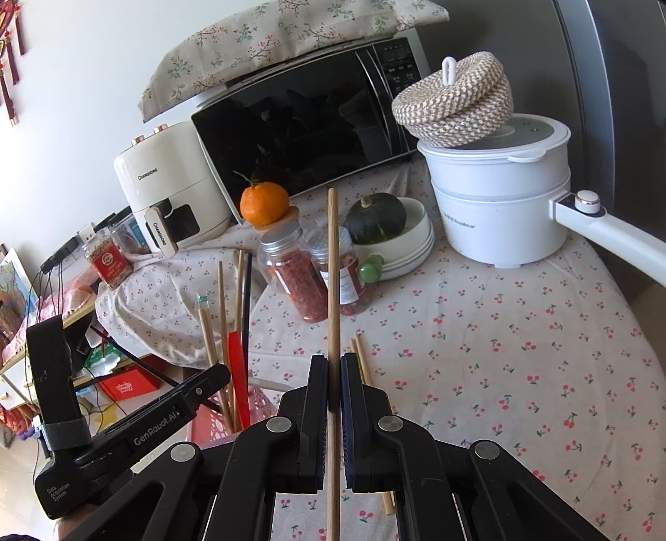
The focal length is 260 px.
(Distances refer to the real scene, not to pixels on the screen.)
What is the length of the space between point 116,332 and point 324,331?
62.8 cm

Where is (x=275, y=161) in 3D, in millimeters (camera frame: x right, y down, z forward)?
(-115, -231, 564)

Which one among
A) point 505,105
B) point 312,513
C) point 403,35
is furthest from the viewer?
point 403,35

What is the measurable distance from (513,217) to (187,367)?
846 mm

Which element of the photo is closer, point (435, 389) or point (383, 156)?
point (435, 389)

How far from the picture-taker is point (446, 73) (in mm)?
335

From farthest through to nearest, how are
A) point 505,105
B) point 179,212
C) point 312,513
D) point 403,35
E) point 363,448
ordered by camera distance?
point 179,212 → point 403,35 → point 505,105 → point 312,513 → point 363,448

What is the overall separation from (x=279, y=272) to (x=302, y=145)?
0.937ft

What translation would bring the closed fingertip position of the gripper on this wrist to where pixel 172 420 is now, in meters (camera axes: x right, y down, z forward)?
(-0.092, 0.043, 0.014)

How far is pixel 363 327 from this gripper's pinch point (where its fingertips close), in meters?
0.302

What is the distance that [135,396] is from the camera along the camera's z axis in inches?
36.83

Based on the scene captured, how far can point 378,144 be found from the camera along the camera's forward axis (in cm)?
58.3

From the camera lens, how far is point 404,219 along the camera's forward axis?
476 mm

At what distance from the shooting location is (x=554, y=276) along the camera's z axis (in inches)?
14.06

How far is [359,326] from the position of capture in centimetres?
43.1

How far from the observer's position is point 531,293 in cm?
35.5

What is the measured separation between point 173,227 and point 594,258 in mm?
821

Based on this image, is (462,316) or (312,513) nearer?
(312,513)

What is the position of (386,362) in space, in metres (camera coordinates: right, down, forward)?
(0.064, 0.101, 0.366)

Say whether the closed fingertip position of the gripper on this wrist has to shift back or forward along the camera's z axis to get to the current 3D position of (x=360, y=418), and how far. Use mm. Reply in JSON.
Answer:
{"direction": "back", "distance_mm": 50}

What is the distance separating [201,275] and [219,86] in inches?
15.92

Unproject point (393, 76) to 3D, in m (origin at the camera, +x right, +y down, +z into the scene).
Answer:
(0.113, -0.394, 0.498)

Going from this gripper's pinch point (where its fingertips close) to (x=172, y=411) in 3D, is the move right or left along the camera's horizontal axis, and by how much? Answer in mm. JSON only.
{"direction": "left", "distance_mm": 92}

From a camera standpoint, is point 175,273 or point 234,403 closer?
point 234,403

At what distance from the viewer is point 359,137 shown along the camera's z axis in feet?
1.873

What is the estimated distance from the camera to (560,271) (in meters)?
0.357

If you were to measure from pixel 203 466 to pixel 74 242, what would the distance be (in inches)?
47.81
